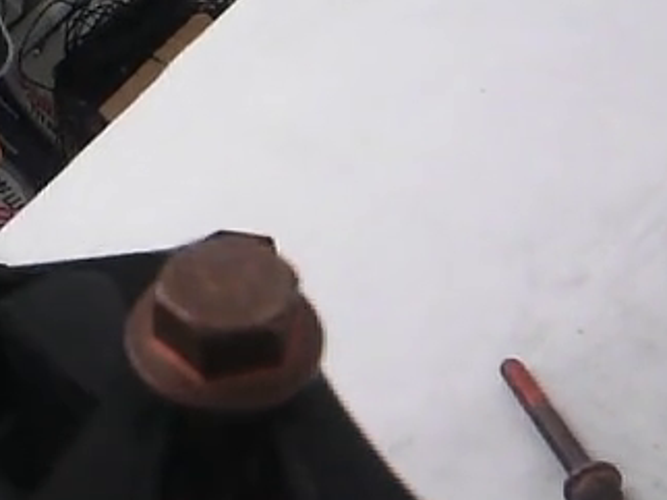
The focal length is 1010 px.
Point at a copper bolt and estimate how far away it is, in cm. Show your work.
Position in the image: (224, 335)
Opposite edges: (180, 250), (260, 410)
Size in the image = √((260 - 180)² + (410 - 250)²) = 179 px
True size ≈ 1.9 cm
Depth = focal length × true size / size in the image = 1010 × 1.9 / 179 = 10.7 cm
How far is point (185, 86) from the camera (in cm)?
72.7
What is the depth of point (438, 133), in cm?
53.4
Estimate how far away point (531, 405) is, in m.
0.384
